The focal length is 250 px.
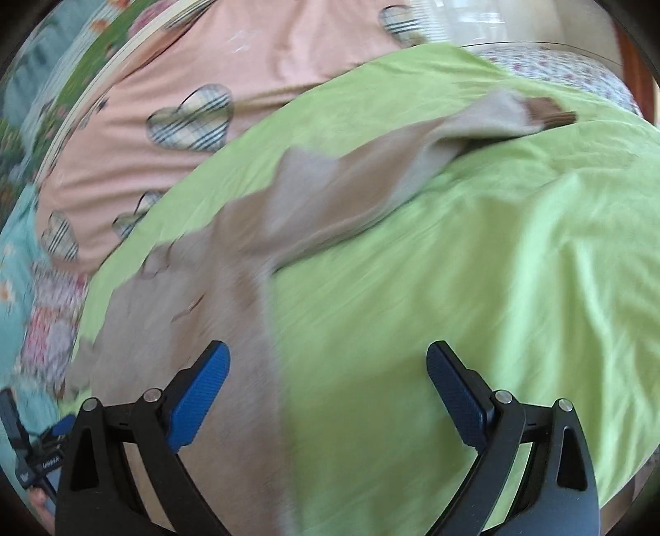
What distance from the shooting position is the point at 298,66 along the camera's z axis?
1.432 ft

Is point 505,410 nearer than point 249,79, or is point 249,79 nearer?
point 505,410

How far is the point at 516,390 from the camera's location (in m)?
0.085

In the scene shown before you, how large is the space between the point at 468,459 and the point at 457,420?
0.115 ft

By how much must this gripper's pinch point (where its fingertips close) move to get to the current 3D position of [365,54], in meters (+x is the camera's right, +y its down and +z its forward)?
(0.090, -0.557, 0.308)

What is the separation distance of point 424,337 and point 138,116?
0.686 m

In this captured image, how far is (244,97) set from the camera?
0.448 meters

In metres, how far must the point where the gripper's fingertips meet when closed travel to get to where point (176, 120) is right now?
0.597

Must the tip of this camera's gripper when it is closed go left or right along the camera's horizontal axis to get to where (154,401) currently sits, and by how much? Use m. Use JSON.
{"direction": "left", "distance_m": 0.058}

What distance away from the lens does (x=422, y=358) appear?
0.117m

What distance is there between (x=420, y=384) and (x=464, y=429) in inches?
1.67

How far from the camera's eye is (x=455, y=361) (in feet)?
0.286

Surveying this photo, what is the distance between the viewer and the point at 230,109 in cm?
45.6

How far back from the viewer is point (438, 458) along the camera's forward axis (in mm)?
87

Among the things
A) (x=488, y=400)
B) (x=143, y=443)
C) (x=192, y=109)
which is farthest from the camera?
(x=192, y=109)

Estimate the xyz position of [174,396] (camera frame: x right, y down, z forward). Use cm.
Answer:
(-5.2, 4.2, 6.8)

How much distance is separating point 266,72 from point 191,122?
0.205 meters

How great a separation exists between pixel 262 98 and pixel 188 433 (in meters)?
0.598

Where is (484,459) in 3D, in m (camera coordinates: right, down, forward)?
(0.039, 0.046, 0.041)

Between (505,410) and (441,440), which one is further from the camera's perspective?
(441,440)

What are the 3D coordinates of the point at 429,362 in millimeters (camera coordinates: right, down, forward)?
(47, 41, 105)

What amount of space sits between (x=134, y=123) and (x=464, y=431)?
72.1cm

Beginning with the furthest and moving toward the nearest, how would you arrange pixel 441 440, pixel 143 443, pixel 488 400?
1. pixel 441 440
2. pixel 488 400
3. pixel 143 443

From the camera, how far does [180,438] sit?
0.195 feet

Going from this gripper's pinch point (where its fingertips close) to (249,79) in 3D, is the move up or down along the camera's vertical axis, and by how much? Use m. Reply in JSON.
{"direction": "up", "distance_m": 0.470}

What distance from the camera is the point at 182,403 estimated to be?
0.066 meters
